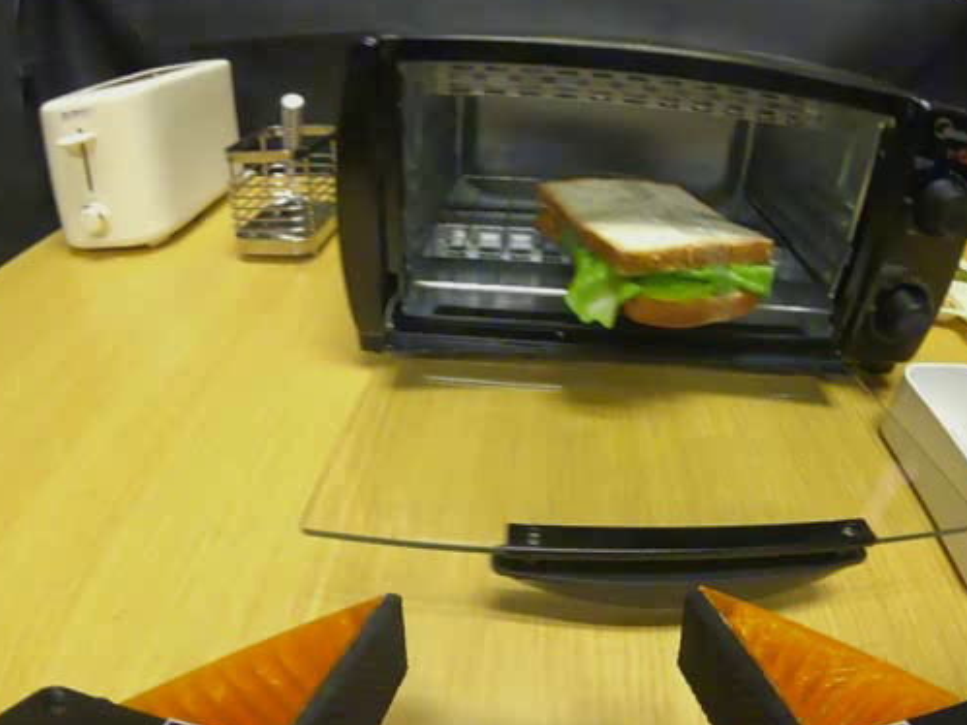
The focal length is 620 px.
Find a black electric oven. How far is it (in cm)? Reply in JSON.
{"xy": [816, 152], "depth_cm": 33.1}
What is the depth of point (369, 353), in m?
0.35
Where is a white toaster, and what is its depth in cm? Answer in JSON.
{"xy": [144, 128], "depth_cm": 39.6}
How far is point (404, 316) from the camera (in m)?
0.33
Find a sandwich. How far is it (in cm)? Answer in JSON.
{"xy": [669, 264], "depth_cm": 28.1}
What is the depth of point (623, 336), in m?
0.33
